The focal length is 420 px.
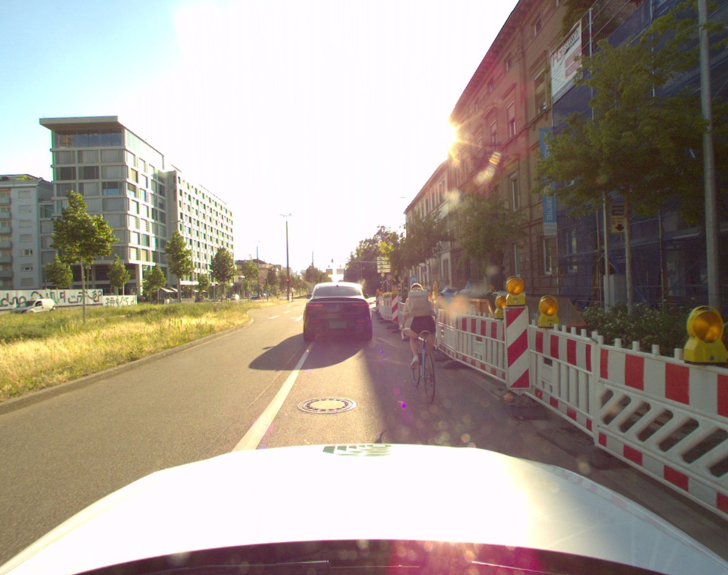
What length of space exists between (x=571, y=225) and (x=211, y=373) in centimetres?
1288

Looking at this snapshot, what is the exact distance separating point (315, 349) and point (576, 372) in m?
7.12

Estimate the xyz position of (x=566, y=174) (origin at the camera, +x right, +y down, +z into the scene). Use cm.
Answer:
(433, -239, 918)

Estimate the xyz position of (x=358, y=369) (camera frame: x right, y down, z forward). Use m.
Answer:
(-0.12, 1.51, 7.94)

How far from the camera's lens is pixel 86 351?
9061 mm

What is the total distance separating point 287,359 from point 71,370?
3.94 meters

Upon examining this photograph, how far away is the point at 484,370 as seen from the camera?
691 cm

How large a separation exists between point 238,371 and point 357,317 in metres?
4.33

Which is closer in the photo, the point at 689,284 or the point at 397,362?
the point at 397,362

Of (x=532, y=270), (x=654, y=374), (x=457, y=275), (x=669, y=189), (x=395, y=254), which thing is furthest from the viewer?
(x=395, y=254)

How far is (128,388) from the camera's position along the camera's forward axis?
21.6 feet

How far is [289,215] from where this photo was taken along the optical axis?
59687mm

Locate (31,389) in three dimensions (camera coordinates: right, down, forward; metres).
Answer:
(-4.93, 1.48, 6.10)

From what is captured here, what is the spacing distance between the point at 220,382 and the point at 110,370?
7.58 ft

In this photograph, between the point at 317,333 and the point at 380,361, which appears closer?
the point at 380,361

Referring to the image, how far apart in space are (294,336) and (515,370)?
29.9 ft

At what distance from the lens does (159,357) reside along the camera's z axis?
9300mm

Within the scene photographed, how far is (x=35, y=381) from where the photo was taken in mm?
6454

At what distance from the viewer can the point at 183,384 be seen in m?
6.75

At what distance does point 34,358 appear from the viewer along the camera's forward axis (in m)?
8.87

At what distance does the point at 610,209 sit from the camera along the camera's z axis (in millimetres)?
10545

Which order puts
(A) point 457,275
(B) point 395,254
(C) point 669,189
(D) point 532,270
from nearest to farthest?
(C) point 669,189
(D) point 532,270
(A) point 457,275
(B) point 395,254

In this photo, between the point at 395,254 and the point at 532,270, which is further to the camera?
the point at 395,254
